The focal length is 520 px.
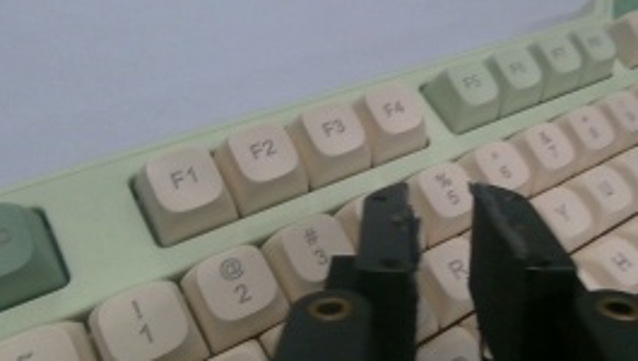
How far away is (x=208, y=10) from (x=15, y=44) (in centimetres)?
6.6

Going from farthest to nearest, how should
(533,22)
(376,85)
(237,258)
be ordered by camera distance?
(533,22) → (376,85) → (237,258)

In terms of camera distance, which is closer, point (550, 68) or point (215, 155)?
point (215, 155)

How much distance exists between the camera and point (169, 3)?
0.216 meters

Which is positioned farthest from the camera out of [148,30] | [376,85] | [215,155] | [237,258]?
[148,30]

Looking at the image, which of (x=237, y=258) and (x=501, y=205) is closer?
(x=501, y=205)

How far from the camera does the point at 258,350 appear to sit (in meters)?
0.104

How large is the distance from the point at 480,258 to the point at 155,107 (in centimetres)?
13.0

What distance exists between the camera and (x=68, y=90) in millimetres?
183

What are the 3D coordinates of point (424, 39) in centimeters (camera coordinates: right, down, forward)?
(4.6, -6.0, 22.5)

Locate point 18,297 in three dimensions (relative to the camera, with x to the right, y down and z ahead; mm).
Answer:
(-57, 23, 107)

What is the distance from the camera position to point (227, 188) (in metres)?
0.122

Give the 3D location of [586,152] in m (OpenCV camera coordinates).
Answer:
(0.079, -0.008, 0.146)

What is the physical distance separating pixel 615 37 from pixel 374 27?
0.312 ft

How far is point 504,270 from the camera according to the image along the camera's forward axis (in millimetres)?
78

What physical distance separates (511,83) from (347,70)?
7.2cm

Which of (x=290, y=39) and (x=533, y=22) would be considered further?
(x=533, y=22)

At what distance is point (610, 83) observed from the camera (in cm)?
17.4

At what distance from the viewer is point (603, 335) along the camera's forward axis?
6.0cm

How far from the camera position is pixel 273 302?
0.108 metres

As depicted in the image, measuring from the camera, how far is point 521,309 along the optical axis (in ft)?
0.234

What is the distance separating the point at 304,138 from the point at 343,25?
108 millimetres

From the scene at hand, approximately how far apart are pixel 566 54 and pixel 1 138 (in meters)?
0.176
